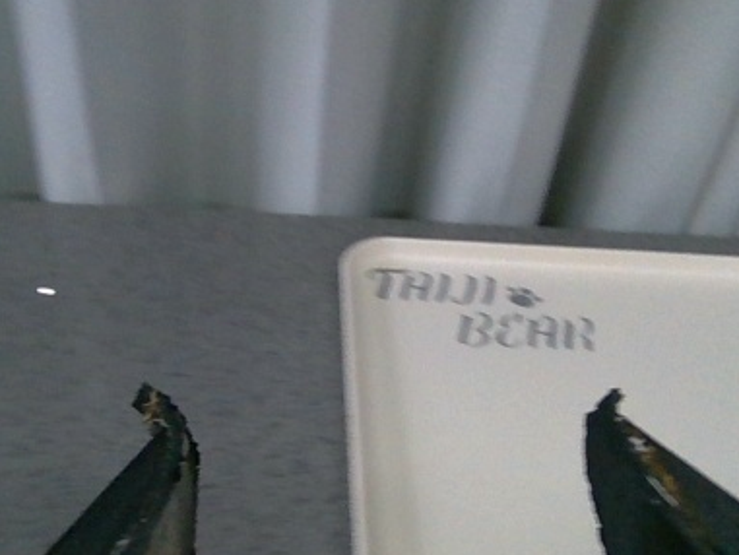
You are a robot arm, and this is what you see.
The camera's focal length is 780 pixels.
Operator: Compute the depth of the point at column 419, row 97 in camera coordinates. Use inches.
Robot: 19.6 in
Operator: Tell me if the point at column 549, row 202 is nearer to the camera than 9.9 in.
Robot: No
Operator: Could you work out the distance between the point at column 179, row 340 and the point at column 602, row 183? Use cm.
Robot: 31.0 cm
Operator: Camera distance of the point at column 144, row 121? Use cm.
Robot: 49.3 cm
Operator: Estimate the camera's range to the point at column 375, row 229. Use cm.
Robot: 52.8 cm
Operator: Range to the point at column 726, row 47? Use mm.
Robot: 465 mm
